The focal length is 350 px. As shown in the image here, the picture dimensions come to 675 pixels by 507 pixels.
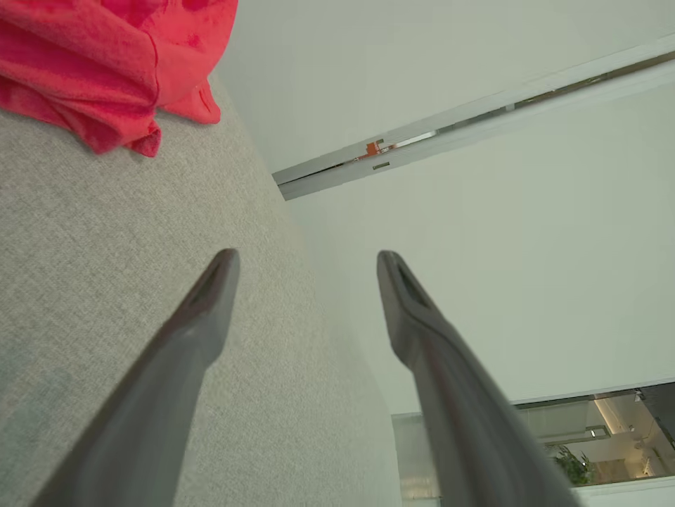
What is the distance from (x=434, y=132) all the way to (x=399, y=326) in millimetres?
676

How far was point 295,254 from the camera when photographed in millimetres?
411

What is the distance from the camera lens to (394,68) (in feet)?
2.030

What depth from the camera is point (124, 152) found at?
0.616 feet

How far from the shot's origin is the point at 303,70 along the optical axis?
622 millimetres

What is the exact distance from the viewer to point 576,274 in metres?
0.883

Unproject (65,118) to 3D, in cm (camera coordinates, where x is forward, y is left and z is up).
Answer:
(14.7, 13.1, 6.5)

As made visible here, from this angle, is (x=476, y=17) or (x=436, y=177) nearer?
(x=476, y=17)

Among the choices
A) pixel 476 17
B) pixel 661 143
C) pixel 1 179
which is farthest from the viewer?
pixel 661 143

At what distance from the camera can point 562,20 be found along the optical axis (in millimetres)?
573

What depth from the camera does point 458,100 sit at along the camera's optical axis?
0.651 metres

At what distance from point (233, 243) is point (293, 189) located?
514mm

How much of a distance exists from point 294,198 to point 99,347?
0.657m

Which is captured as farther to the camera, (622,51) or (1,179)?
(622,51)

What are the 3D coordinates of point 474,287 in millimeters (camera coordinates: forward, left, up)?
(922, -346, -86)

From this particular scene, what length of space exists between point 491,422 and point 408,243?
31.37 inches

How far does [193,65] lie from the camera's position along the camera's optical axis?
19.0 centimetres

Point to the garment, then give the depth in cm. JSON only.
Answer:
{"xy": [79, 64], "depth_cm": 12.8}
